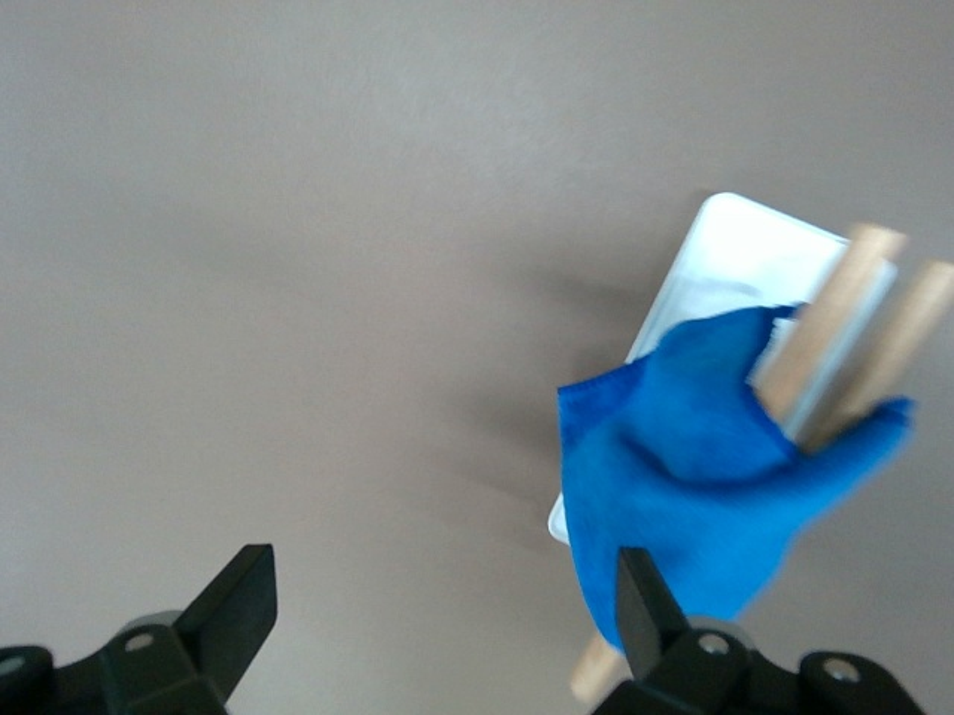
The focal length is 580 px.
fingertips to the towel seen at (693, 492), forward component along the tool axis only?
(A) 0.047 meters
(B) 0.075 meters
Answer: B
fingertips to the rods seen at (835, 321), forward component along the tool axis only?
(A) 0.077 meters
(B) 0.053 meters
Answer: B
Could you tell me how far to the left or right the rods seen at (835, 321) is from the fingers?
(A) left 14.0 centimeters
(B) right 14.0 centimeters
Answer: B
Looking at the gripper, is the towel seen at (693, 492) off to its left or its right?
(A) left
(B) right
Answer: B
